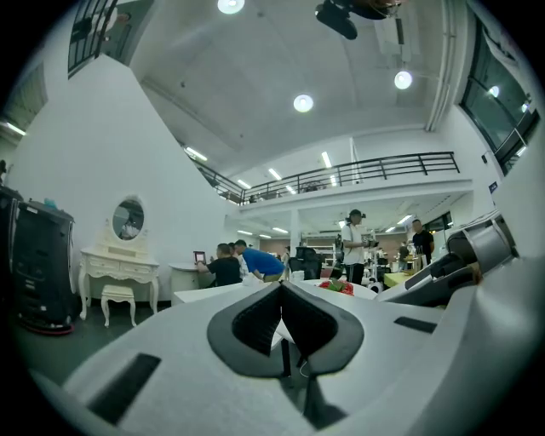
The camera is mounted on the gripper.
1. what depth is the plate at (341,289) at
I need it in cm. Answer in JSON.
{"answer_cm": 14.6}
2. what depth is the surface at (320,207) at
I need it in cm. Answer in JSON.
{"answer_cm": 371.5}
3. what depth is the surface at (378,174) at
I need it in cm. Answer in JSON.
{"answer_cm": 311.9}
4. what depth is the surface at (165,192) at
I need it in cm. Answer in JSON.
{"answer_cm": 173.3}
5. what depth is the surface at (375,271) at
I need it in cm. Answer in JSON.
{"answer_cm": 249.5}
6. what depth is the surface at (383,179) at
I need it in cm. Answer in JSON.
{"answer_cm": 303.2}
